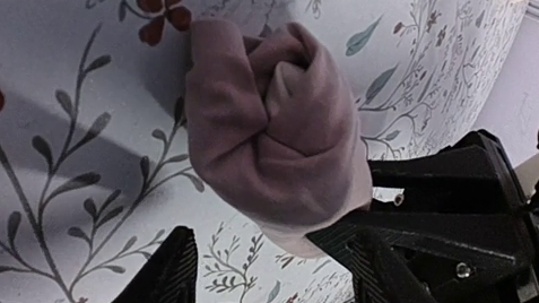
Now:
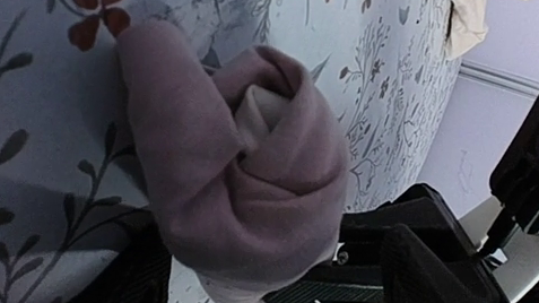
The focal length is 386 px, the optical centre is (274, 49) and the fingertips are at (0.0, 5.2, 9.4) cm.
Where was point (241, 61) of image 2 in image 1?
[273, 40]
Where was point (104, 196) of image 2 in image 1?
[174, 154]
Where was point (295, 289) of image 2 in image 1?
[331, 231]
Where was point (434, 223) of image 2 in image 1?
[480, 173]
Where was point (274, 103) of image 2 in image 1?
[295, 76]
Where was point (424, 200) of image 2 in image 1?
[474, 149]
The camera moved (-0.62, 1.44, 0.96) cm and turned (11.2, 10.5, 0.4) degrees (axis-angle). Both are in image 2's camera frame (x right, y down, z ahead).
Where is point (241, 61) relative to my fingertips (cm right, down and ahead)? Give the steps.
Same point in image 1: (273, 40)
Lens distortion: small
Without the rotation = (273, 40) rotated by (-11.2, -10.5, -0.4) degrees = (201, 117)
Shift in y = 117 - 61 = 56 px
Pixels from centre = 117 - 49 = 68 px
Depth = (focal length × move down - pixels from centre × move ahead) / shift = (386 × 1.44 - 68 × 0.96) / 56 = (555.84 - 65.28) / 56 = 490.56 / 56 = 8.8 cm
Right of the camera = (x - centre x) × depth / focal length = (241 - 274) × 8.8 / 386 = -0.8 cm
Down from the camera = (y - centre y) × depth / focal length = (61 - 49) × 8.8 / 386 = 0.3 cm
From the fingertips = (right, down, depth) - fingertips = (-0.8, 0.3, 8.8) - (0.0, 5.2, 9.4) = (-0.8, -4.9, -0.6) cm
Between the fingers? no
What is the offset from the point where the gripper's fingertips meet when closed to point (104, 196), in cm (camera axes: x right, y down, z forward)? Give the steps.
Same point in image 1: (174, 154)
Lens distortion: too large to triangulate
Depth by eye ≈ 7.6 cm
Right of the camera ≈ -3.8 cm
Down from the camera ≈ 3.2 cm
From the fingertips = (right, down, depth) - fingertips = (-3.8, 3.2, 7.6) - (0.0, 5.2, 9.4) = (-3.8, -2.0, -1.8) cm
Between the fingers? no
